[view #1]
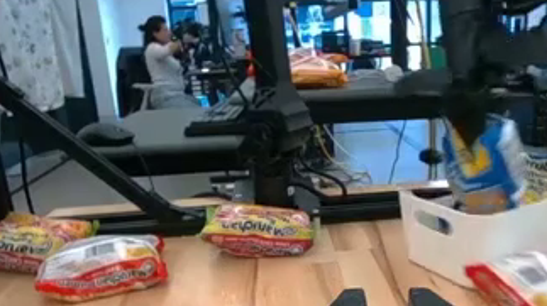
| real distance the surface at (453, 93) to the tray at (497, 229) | 14 centimetres |
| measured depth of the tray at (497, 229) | 51 centimetres |
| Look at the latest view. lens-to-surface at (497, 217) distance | 50 centimetres |
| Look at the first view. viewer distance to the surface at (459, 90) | 53 centimetres |
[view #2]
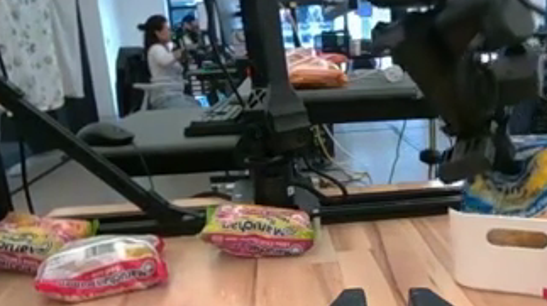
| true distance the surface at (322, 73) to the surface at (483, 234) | 73 centimetres |
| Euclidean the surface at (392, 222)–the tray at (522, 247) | 24 centimetres |
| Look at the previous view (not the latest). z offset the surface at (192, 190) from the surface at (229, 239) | 39 centimetres |
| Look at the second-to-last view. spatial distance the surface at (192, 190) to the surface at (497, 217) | 63 centimetres |
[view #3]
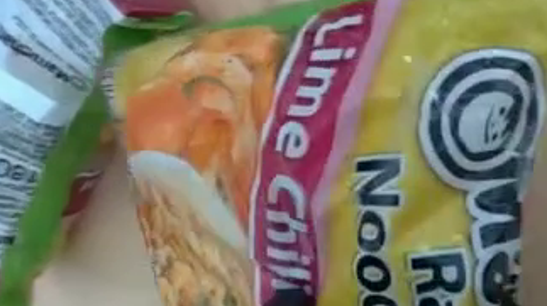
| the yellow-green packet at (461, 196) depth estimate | 8 centimetres |
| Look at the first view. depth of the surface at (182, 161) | 104 centimetres |
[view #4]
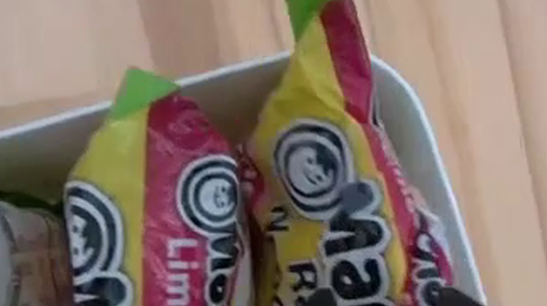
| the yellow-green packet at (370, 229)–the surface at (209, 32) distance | 14 centimetres |
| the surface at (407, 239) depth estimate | 11 centimetres |
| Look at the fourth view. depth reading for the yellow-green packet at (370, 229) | 11 centimetres |
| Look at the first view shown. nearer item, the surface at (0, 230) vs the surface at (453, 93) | the surface at (453, 93) |
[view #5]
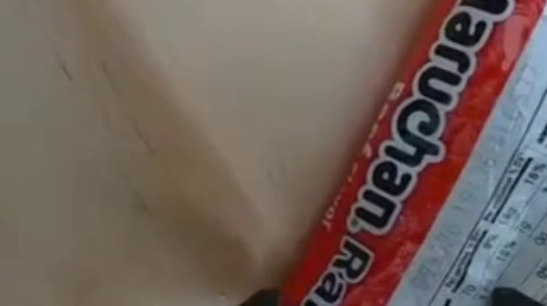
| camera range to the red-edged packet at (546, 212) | 11 centimetres |
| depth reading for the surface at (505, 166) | 10 centimetres |
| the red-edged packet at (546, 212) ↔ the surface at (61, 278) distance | 9 centimetres |
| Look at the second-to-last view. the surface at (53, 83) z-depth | 23 centimetres |
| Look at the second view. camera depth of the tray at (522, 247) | 51 centimetres |
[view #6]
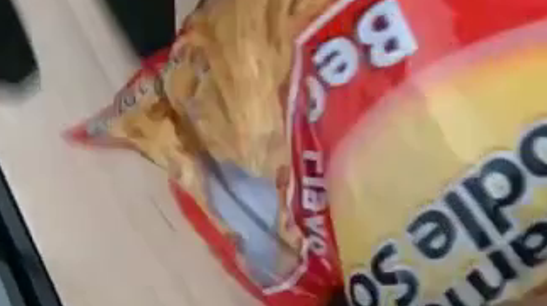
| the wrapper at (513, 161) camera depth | 6 centimetres |
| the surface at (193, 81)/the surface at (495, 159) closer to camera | the surface at (495, 159) |
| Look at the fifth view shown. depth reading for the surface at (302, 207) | 11 centimetres |
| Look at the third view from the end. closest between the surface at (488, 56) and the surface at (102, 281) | the surface at (102, 281) |
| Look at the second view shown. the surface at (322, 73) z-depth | 119 centimetres |
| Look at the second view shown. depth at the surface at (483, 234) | 51 centimetres |
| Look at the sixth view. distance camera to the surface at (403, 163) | 7 centimetres |
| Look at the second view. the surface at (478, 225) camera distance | 52 centimetres |
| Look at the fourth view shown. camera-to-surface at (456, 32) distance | 24 centimetres |
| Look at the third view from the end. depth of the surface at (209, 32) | 23 centimetres |
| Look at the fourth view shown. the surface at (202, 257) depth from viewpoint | 12 centimetres |
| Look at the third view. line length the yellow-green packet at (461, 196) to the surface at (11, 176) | 14 centimetres |
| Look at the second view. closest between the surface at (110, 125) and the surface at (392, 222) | the surface at (392, 222) |
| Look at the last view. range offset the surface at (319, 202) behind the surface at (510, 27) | 2 centimetres |
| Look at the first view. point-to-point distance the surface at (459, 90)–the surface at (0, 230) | 53 centimetres |
